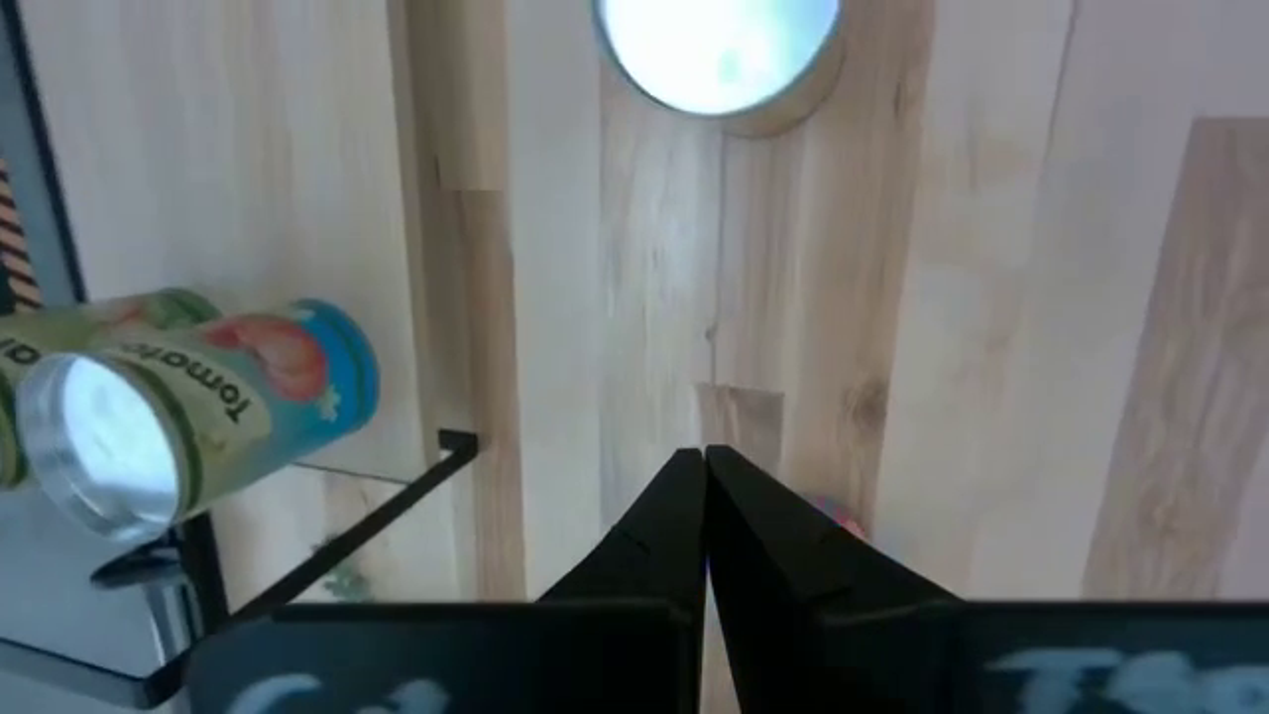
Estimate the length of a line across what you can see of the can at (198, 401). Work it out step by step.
Physical size ≈ 6.0 cm
Edges: (178, 331), (226, 495)
Apparent size = sqrt((226 - 178)^2 + (495 - 331)^2) = 171 px
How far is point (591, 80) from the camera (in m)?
0.275
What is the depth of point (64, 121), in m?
0.302
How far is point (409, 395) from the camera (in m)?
0.288
